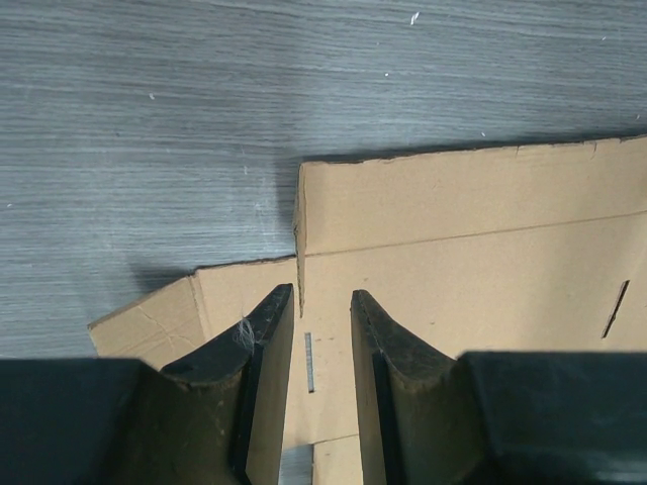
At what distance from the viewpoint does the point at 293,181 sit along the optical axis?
0.715 ft

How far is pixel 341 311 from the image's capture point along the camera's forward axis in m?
0.267

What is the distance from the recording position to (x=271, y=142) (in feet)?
0.675

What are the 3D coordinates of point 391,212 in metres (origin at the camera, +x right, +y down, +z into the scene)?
(0.041, -0.019, 0.239)

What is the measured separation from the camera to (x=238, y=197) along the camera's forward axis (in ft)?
0.709

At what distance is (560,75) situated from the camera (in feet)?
0.720

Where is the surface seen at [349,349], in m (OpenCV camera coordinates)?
(0.018, 0.075, 0.286)

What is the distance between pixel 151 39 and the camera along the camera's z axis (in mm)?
174

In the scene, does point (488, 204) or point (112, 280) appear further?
point (488, 204)

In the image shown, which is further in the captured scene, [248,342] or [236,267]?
[236,267]

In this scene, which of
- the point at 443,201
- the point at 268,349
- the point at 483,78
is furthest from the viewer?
the point at 443,201

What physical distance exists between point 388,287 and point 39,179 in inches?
8.09

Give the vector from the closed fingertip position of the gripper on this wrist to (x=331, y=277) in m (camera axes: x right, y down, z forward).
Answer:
(0.007, 0.004, 0.103)

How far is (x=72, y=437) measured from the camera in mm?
31

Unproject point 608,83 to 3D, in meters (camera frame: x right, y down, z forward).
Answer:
(0.165, -0.094, 0.228)

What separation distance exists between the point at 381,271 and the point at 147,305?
0.141 meters

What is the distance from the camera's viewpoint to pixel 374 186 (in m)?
0.229

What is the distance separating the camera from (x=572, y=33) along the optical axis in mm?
210

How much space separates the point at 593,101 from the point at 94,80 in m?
0.268

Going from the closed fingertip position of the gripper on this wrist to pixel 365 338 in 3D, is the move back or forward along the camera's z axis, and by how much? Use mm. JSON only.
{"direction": "back", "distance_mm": 55}

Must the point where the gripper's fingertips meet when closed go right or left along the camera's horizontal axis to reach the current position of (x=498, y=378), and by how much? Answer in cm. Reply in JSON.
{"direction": "right", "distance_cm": 1.7}

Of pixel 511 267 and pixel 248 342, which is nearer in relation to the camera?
pixel 248 342

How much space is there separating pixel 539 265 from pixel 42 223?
0.312m

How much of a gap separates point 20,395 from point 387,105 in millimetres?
204

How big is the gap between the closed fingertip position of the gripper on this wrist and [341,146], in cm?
9.6

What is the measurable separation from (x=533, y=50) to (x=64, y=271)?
281 mm

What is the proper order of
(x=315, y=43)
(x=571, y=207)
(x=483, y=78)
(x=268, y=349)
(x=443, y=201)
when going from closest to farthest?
(x=268, y=349) → (x=315, y=43) → (x=483, y=78) → (x=443, y=201) → (x=571, y=207)
